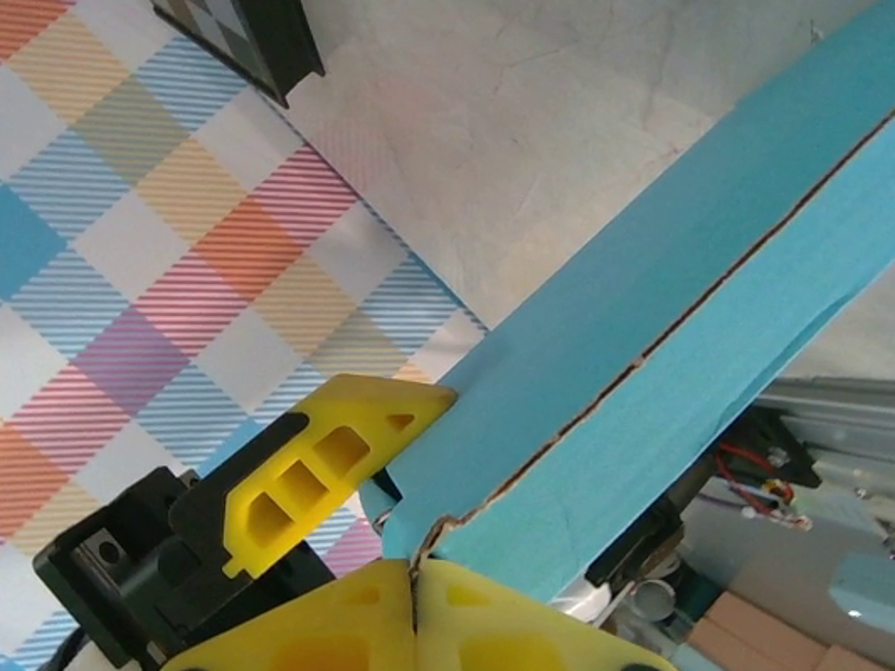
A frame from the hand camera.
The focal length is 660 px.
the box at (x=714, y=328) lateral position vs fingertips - right by 5.1 cm
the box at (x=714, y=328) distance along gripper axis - 3.3 cm
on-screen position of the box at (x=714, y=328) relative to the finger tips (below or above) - above
